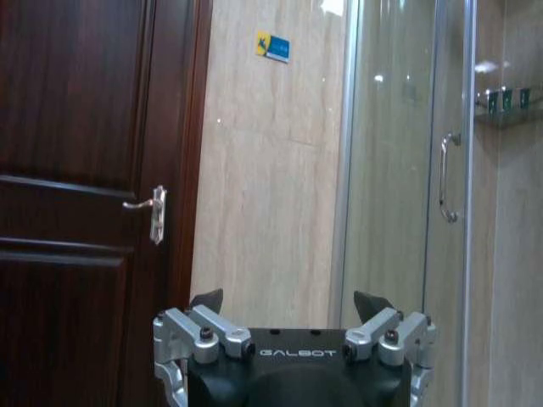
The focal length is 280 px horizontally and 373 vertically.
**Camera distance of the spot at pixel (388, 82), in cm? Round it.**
97

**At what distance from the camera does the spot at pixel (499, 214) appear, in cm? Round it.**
131

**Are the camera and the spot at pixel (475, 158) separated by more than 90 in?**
no

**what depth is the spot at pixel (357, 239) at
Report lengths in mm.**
1010

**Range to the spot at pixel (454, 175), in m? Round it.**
0.66

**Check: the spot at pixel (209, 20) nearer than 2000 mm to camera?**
yes

